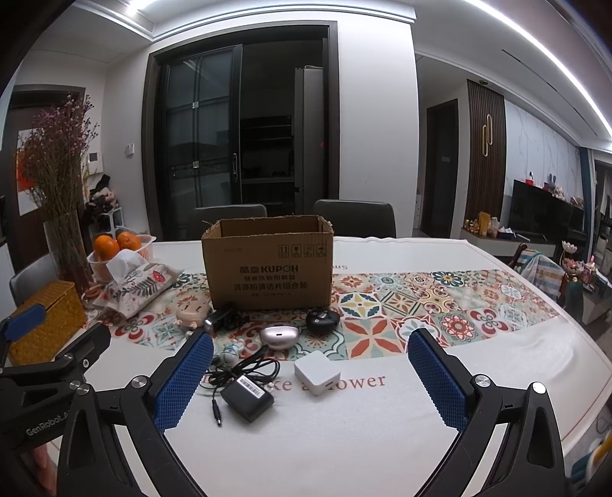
From the white counter at (344, 439) to the patterned runner at (420, 306) it is 330 mm.
Checking the white counter at (344, 439) against the patterned runner at (420, 306), the farther from the camera turns out to be the patterned runner.
A string stretched from the point at (181, 277) to the point at (271, 143) would measure 3298 mm.
Out of the point at (241, 272) and the point at (268, 233), the one further from the camera is the point at (268, 233).
The point at (181, 277) sits 575 mm from the camera.
